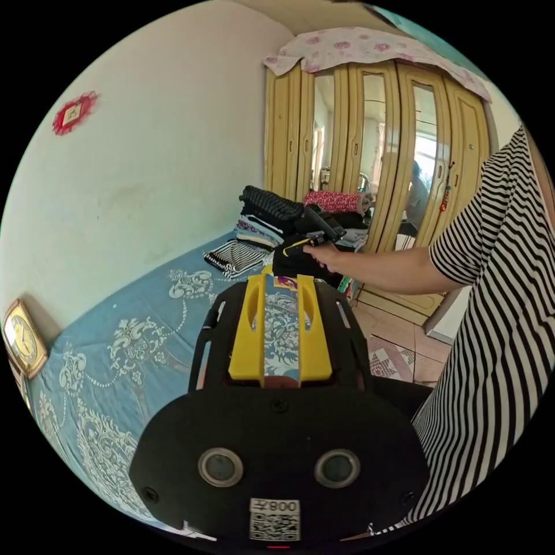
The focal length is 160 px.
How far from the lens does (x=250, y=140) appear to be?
41.97 inches

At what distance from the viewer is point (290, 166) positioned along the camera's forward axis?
3.674 feet

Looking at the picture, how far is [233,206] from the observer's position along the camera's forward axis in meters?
1.279

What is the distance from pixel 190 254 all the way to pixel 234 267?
0.454m

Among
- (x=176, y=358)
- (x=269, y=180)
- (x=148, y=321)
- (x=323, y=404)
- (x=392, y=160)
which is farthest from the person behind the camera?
(x=269, y=180)

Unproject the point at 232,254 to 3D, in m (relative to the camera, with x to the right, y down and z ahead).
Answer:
(-0.325, -0.187, 1.063)

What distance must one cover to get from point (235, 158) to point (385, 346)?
207.4 centimetres

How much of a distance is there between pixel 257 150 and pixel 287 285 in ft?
4.171

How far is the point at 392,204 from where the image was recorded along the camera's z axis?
863mm

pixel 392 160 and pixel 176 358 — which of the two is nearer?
pixel 176 358

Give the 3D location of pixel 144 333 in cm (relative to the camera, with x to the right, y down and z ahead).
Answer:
(-59.7, 22.8, 53.8)

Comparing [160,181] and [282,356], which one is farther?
[160,181]

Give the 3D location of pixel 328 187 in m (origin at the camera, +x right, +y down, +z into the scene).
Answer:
(0.357, -0.709, 1.077)

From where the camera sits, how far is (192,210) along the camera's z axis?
1.004 metres

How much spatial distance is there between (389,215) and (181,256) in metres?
1.498

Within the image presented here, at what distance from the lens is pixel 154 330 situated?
1.846 ft

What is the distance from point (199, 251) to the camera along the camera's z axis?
1.129 meters

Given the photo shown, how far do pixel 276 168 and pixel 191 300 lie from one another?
122.8cm

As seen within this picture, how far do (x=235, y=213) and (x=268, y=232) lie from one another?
442mm

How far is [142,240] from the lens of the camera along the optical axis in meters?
0.779

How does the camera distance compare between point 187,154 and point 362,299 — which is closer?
point 187,154

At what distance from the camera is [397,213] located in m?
0.875

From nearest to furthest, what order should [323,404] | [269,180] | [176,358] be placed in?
[323,404] → [176,358] → [269,180]
